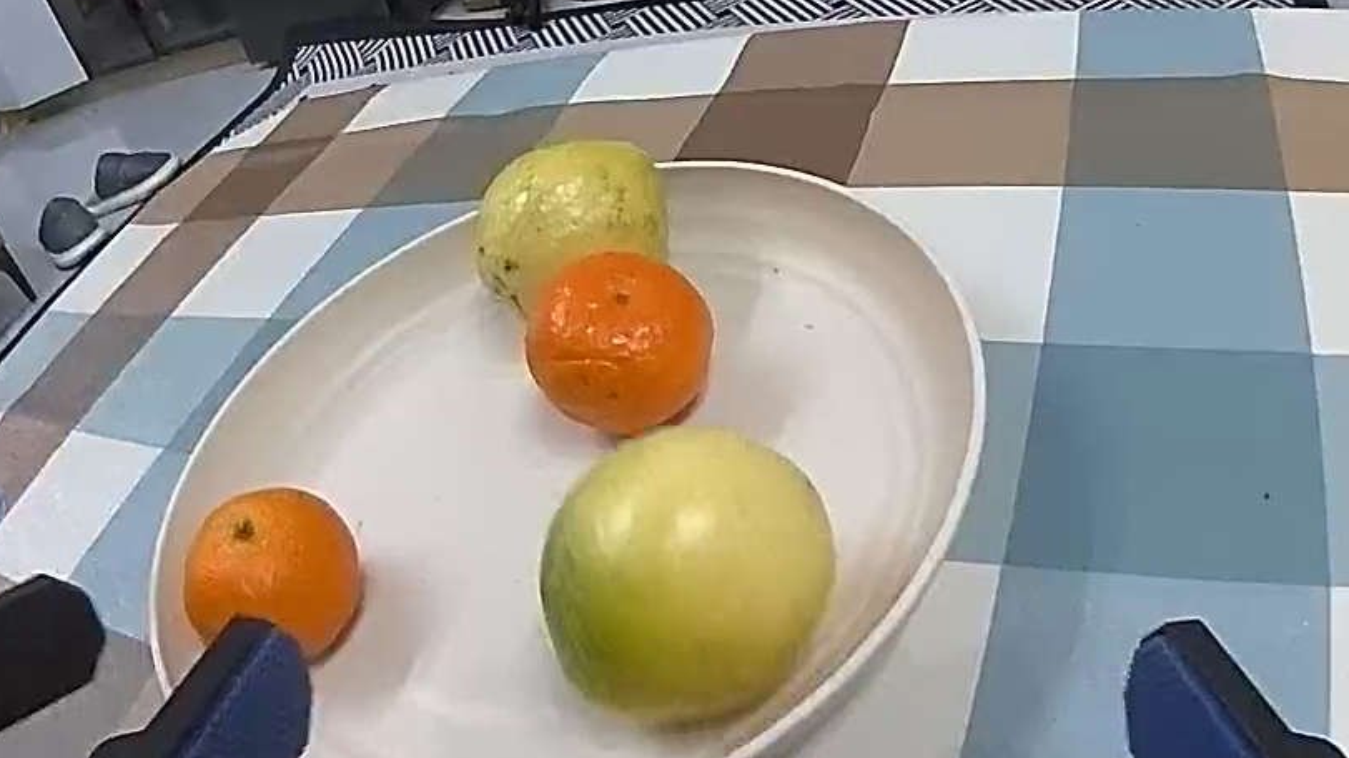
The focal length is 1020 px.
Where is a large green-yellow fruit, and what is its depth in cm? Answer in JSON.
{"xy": [684, 575], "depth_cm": 17.4}
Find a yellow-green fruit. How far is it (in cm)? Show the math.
Position in the image: (571, 218)
Edges: (476, 258), (658, 177)
Apparent size = √((658 - 476)² + (258 - 177)²) = 199 px
Actual size ≈ 5.6 cm
Depth = focal length · actual size / apparent size = 1020 · 5.6 / 199 = 28.7 cm
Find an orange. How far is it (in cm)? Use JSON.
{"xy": [268, 570], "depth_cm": 21.4}
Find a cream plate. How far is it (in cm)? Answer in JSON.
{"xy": [403, 399], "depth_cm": 30.2}
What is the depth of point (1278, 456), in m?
0.21
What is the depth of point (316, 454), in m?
0.29
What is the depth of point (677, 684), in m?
0.18
